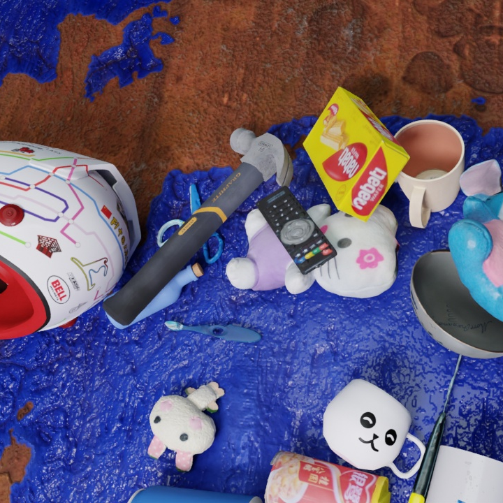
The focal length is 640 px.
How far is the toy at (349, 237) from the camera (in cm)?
77.5
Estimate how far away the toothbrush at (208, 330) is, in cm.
81.2
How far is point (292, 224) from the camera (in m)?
0.734
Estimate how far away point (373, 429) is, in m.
0.652
